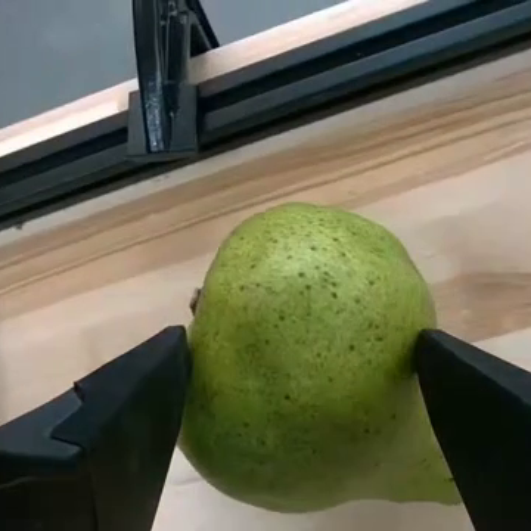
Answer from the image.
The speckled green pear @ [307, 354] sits 1.3cm from the gripper's fingertips.
